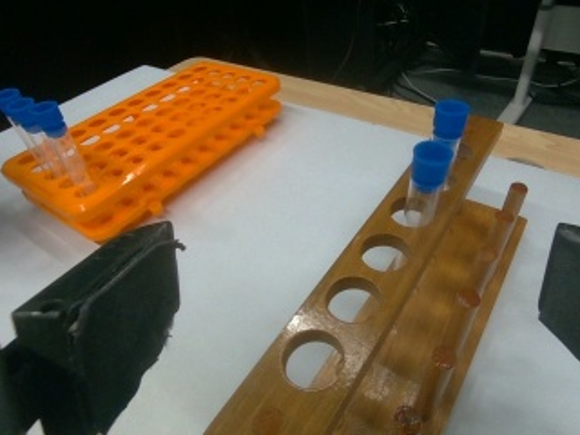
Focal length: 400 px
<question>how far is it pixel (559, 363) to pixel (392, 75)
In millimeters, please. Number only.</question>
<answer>1776</answer>
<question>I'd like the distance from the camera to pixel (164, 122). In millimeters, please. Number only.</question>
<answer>373</answer>
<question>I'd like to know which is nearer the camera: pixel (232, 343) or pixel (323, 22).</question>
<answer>pixel (232, 343)</answer>
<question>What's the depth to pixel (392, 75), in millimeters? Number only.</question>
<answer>1790</answer>
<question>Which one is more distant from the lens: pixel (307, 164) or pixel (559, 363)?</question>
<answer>pixel (307, 164)</answer>
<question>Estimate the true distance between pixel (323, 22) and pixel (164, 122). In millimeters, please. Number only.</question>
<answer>1280</answer>
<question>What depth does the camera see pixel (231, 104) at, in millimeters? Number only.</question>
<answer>386</answer>
